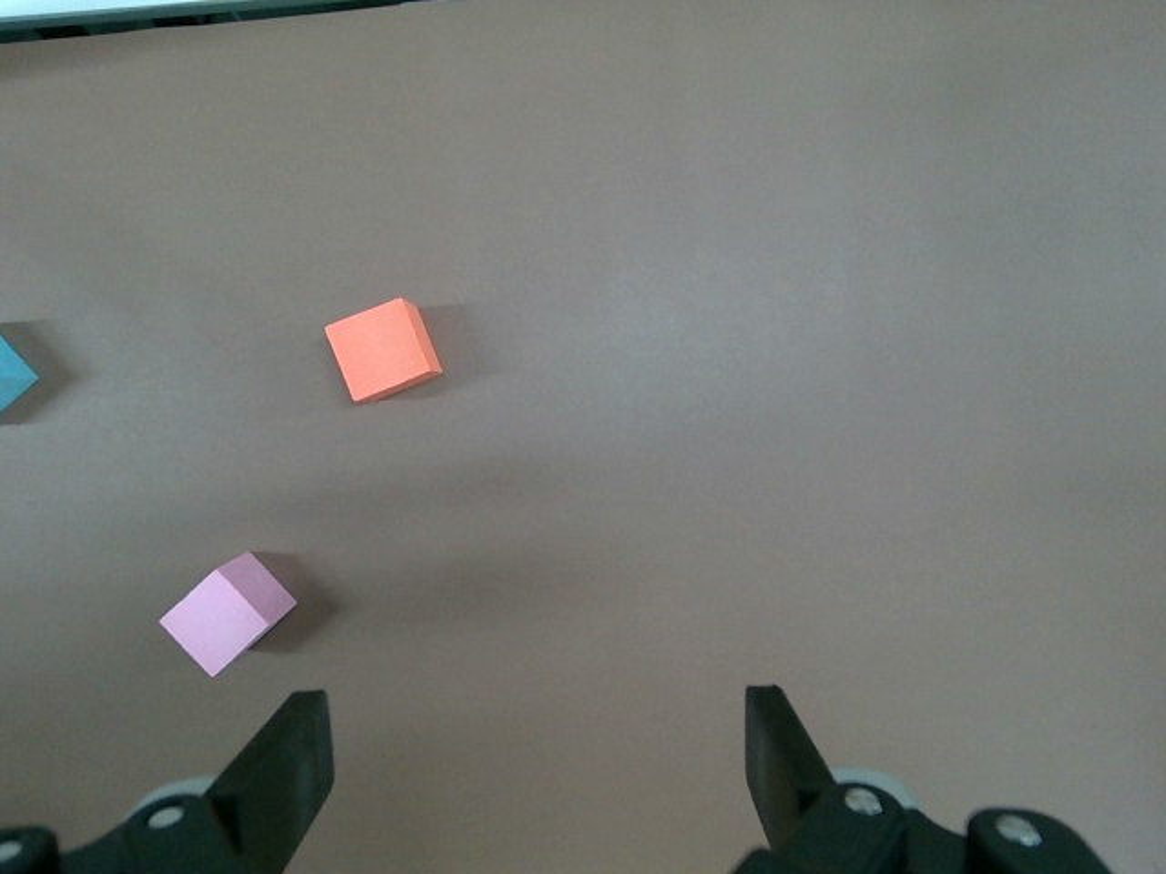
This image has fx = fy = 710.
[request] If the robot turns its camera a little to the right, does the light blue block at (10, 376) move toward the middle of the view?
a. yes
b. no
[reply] b.
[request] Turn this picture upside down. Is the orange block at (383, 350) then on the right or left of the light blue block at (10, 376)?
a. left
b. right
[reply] a.
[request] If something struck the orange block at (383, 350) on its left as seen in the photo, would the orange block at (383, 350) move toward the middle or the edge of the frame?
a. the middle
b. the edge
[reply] a.
